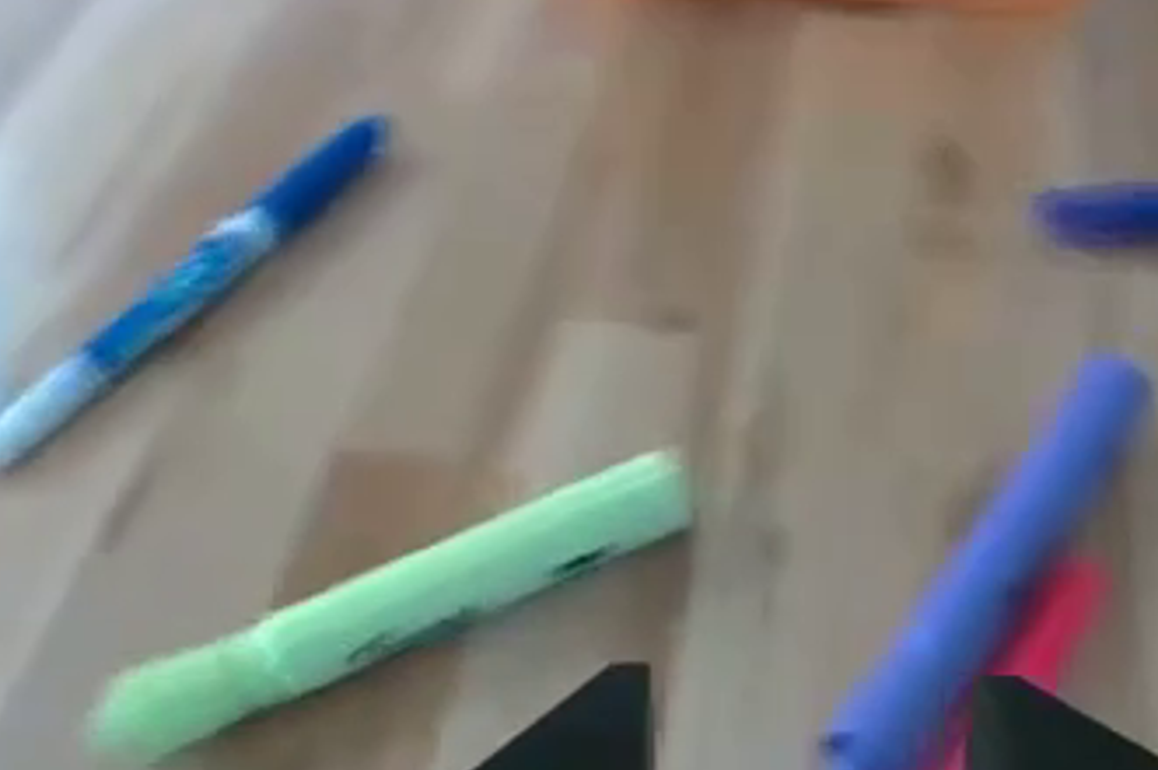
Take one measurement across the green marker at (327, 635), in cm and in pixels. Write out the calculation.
True size ~ 12.5 cm
Edge pixels: (93, 735), (686, 485)
Size in pixels = sqrt((686 - 93)**2 + (735 - 485)**2) = 644 px
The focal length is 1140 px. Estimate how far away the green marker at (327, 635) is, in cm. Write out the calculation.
Distance = focal length * true size / size in pixels = 1140 * 12.5 / 644 = 22.1 cm
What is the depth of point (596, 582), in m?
0.246
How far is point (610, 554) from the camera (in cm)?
24.5
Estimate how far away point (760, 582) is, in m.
0.247
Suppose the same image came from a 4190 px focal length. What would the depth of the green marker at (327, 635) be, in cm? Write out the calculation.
Distance = focal length * true size / size in pixels = 4190 * 12.5 / 644 = 81.3 cm
